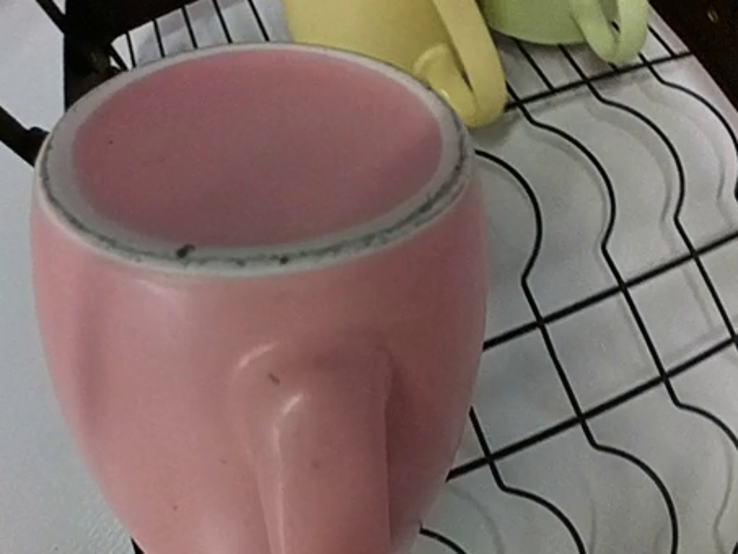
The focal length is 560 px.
(1) How far back from the lens is pixel [35, 514]?
Solution: 21.2 centimetres
(2) Tell me how much more distant pixel [561, 109] is than the pink mug at [254, 305].
Solution: 17.6 centimetres
(3) what is distance between pixel [35, 514] and the pink mug at [254, 305]
Solution: 24.0 centimetres
(4) I want to know how far pixel [582, 336] is from the camera.
Solution: 19.5 centimetres
(5) Looking at this photo, what's the depth of pixel [150, 15]?
Solution: 27.4 centimetres
(6) quick q: pixel [709, 170] farther from cam than pixel [176, 38]? True or false?
Solution: false
